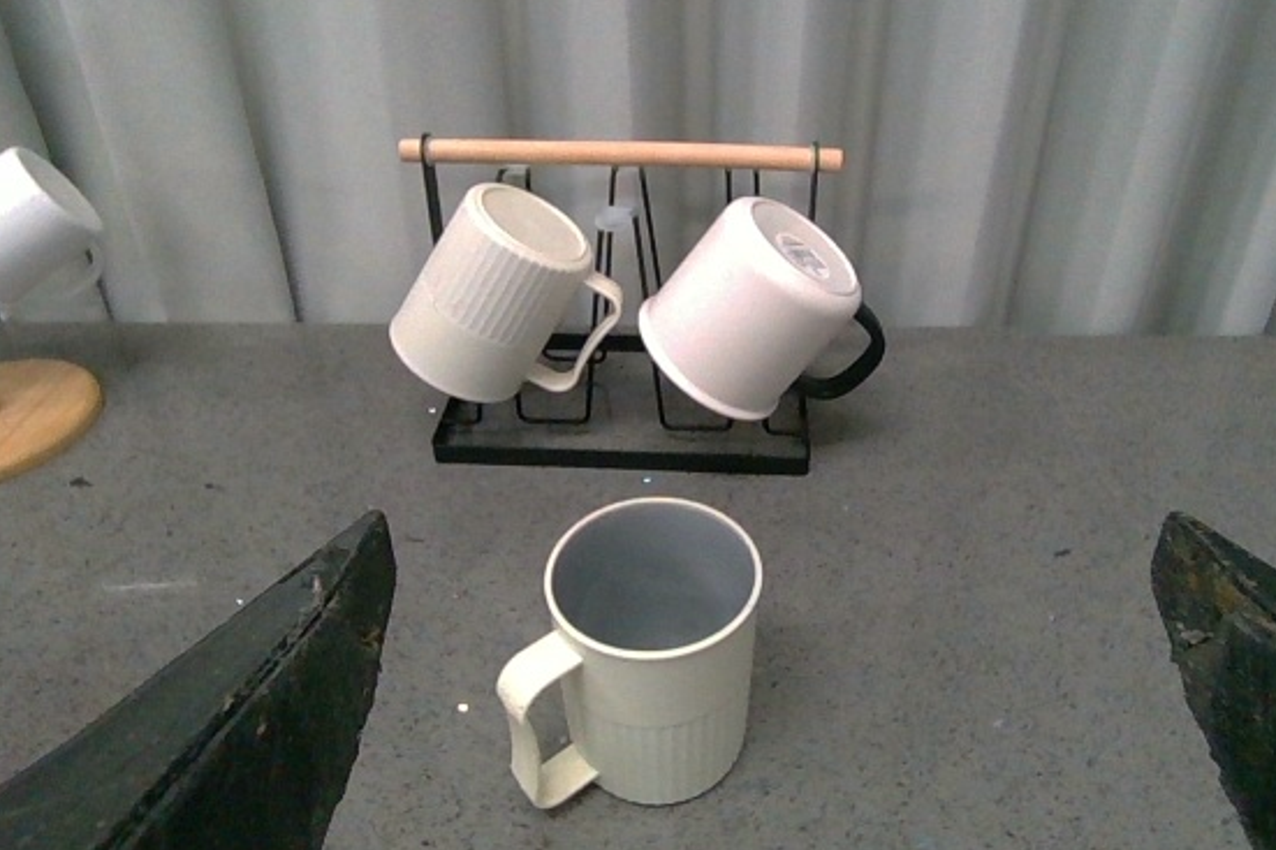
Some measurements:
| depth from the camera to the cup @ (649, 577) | 0.406 m. |
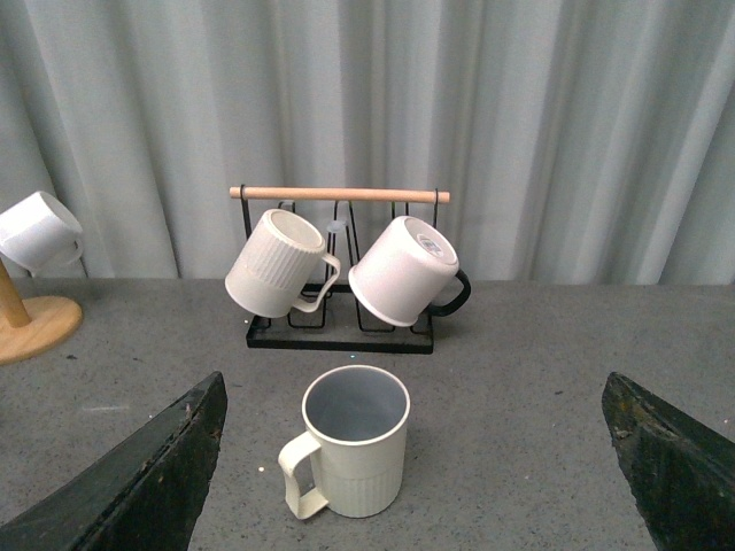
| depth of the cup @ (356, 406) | 0.409 m. |
